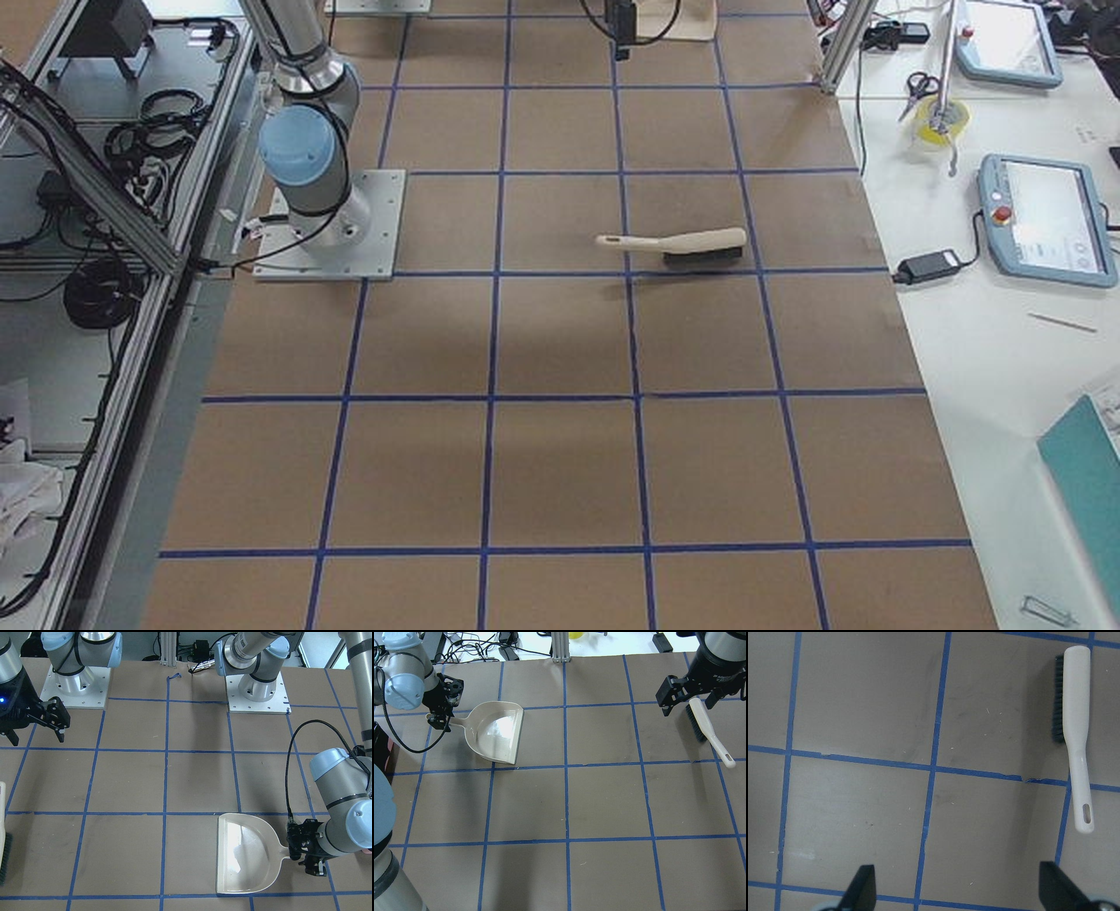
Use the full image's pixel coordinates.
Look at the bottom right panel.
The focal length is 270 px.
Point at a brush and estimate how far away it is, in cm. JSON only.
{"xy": [1075, 719], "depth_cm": 40.1}
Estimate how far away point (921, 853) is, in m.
0.473
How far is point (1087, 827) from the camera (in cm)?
38.0
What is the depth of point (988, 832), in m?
0.471
